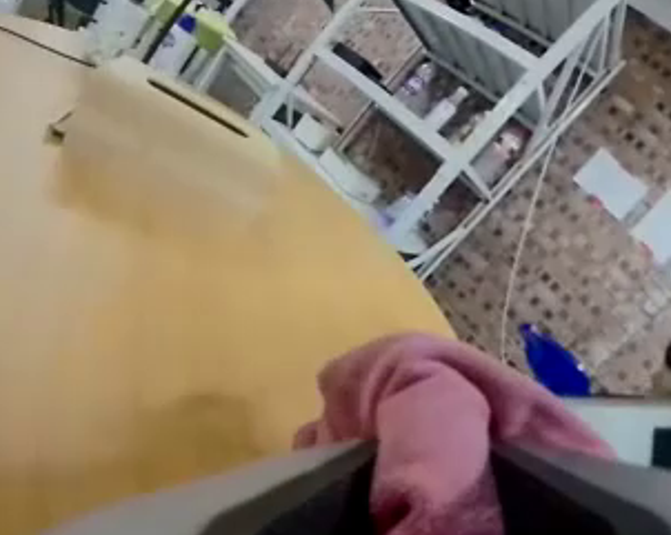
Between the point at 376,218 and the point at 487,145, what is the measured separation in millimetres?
596

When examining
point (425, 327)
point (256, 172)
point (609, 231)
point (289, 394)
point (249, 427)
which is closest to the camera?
point (249, 427)

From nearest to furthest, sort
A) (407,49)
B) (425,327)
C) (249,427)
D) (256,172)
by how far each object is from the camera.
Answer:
1. (249,427)
2. (256,172)
3. (425,327)
4. (407,49)

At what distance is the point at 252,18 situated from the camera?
2625 mm

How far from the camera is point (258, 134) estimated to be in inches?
17.05

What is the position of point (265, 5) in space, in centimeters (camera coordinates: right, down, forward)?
(-70.9, -225.1, 254.8)

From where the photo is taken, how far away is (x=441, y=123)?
3.672 ft

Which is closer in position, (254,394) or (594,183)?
(254,394)

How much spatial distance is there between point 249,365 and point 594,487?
0.243m

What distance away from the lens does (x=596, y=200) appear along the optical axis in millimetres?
1168

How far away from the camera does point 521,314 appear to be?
1.354 meters

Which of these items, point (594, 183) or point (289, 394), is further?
point (594, 183)

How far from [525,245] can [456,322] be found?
1.651 feet

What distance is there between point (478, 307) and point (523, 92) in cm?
97.7

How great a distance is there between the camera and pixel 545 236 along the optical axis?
130.0 cm

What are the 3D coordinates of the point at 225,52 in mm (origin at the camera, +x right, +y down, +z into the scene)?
(-726, -1310, 1899)

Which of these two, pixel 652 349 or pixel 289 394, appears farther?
pixel 652 349

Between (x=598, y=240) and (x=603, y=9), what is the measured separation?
3.050ft

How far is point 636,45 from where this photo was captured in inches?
40.49

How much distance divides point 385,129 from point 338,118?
35.0 centimetres

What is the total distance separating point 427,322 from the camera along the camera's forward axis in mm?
521

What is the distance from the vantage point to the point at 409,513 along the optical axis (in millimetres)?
71

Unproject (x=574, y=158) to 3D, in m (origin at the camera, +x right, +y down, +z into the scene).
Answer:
(1.058, -0.516, 1.228)
